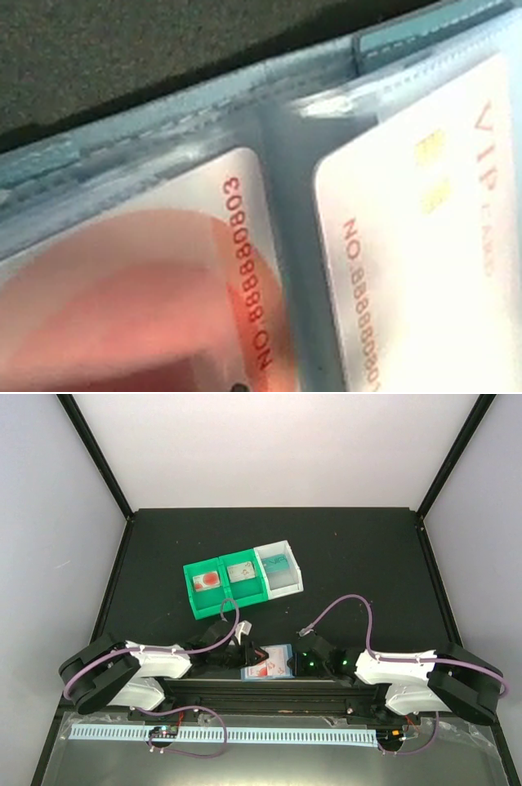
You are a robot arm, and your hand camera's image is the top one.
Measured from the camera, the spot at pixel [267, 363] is 4.3 inches away.
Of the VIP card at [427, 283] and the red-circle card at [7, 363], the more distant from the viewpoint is the VIP card.
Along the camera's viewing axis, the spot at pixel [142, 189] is 3.7 inches out.
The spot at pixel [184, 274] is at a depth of 3.8 inches.
